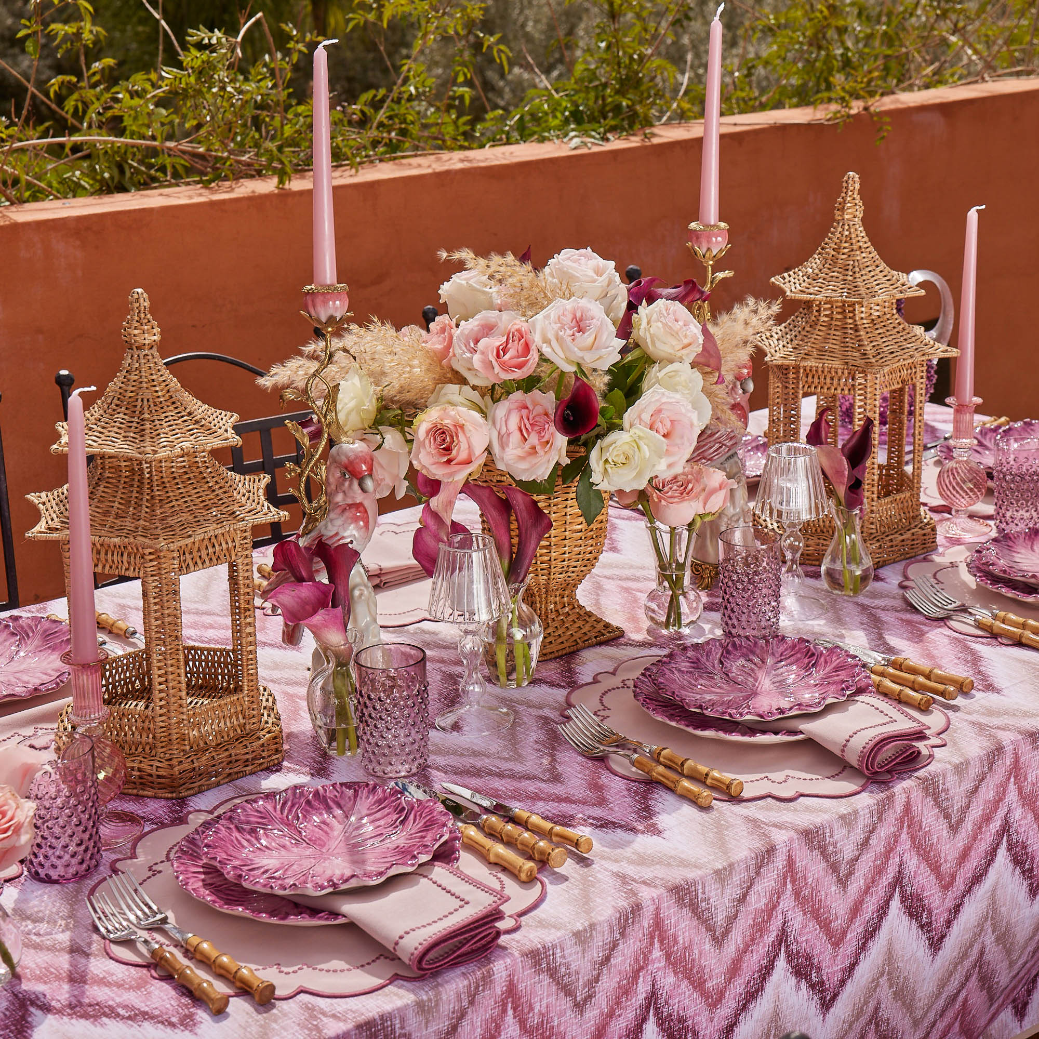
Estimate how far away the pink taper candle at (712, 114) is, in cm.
150.8
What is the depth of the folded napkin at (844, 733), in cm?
125.8
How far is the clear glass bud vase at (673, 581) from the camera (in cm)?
154.3
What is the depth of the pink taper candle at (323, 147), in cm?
117.5
